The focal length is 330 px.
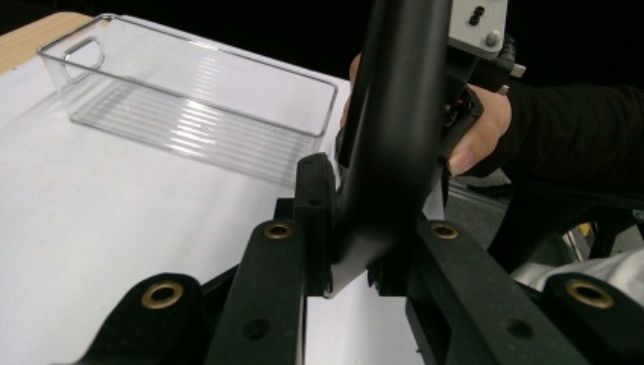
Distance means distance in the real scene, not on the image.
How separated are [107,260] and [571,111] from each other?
41.5cm

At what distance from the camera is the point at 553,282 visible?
0.063 meters

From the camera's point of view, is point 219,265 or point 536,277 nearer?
point 219,265

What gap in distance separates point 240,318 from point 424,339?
0.042 meters

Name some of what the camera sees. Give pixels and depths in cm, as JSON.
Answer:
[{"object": "plate", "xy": [398, 130], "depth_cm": 5.8}]

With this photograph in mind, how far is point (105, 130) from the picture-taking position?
0.329 metres

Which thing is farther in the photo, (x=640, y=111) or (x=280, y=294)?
(x=640, y=111)

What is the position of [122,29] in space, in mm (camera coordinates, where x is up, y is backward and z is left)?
(213, -458, 278)

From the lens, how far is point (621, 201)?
0.381 metres

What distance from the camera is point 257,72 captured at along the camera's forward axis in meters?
0.463

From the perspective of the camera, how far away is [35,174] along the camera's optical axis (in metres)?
0.281

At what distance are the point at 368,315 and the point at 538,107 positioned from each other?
23.0 cm

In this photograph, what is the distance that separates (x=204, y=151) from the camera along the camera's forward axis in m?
0.340

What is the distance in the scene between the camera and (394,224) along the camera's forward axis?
0.065 meters

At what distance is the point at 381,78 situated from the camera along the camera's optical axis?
5.9 centimetres

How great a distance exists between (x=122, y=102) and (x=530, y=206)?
544mm

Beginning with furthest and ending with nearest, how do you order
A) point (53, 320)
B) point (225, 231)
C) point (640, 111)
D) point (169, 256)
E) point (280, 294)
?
point (640, 111) > point (225, 231) > point (169, 256) > point (53, 320) > point (280, 294)

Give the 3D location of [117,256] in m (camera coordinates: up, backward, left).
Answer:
(-0.057, -0.251, 0.156)
